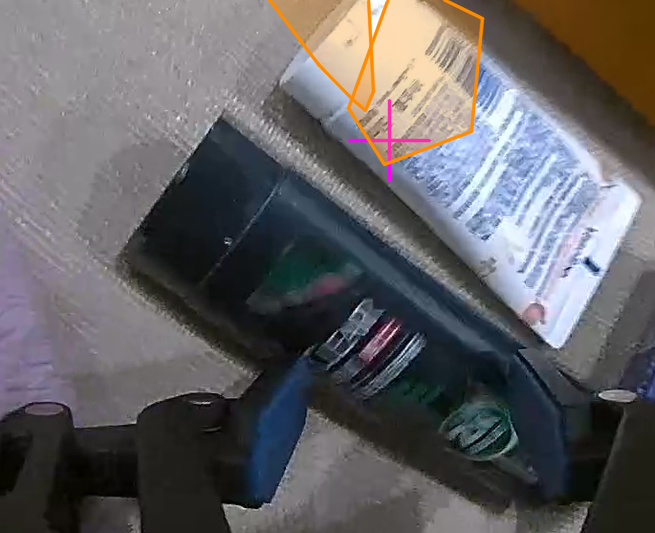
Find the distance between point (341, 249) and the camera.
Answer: Roughly 13.8 centimetres
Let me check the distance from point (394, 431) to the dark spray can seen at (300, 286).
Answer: Roughly 5.8 centimetres
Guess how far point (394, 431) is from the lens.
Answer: Roughly 17.5 centimetres
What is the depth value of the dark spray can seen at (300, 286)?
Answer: Roughly 13.7 centimetres
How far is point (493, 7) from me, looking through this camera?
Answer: Roughly 19.7 centimetres
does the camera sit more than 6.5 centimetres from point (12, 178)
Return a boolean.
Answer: True
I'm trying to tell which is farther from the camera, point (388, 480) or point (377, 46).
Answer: Point (388, 480)
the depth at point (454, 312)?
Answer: Roughly 14.7 centimetres
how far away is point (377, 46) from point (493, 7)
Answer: Roughly 7.0 centimetres
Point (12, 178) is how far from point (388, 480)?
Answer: Roughly 11.4 centimetres
